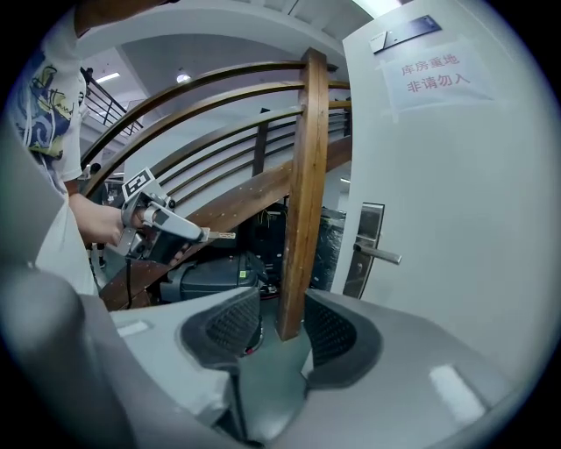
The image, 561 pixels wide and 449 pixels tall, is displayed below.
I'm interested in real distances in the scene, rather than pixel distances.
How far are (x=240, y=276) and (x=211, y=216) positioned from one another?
364 millimetres

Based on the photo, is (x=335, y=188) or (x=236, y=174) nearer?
(x=236, y=174)

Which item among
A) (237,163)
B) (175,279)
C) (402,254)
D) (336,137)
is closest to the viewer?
(402,254)

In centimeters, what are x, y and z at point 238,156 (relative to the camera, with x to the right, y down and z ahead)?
(-62.9, -99.1, 177.5)

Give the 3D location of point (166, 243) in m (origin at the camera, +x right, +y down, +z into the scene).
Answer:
(-0.193, 0.033, 0.179)

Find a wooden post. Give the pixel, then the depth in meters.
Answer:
[302, 185], 0.686 meters

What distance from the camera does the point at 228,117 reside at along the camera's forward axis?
1.592 meters

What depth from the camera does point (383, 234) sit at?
1.028ft

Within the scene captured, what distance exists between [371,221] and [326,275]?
97.3cm

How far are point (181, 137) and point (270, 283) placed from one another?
2263 mm

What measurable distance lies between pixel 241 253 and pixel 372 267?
0.832m

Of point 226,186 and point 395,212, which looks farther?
point 226,186

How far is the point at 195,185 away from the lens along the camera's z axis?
1.612 metres

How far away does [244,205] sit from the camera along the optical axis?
726 millimetres

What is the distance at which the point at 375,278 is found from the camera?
0.325 meters

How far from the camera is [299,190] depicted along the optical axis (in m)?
0.713

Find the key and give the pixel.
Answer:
(222, 235)

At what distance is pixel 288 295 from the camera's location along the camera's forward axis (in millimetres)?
806

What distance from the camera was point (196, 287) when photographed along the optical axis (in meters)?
0.554
